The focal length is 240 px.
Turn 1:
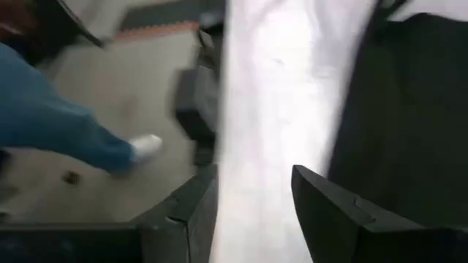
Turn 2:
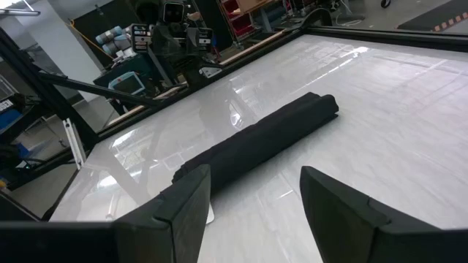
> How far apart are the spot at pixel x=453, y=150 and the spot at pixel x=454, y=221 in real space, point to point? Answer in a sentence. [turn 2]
It's about 0.082 meters.
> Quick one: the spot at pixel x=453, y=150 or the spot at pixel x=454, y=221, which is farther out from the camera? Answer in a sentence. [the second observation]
The spot at pixel x=453, y=150 is the farther one.
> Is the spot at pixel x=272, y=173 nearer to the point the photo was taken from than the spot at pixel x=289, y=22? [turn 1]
Yes.
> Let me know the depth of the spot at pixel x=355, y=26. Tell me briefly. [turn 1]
About 0.258 meters.
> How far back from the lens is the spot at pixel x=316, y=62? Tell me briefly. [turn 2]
Around 0.531 meters.
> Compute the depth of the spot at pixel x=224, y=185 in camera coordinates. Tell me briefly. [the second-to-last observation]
Approximately 0.183 meters.
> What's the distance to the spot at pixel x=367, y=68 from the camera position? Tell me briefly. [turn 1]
About 0.222 meters.
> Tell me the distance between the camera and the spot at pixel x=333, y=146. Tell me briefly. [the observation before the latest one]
About 0.185 meters.
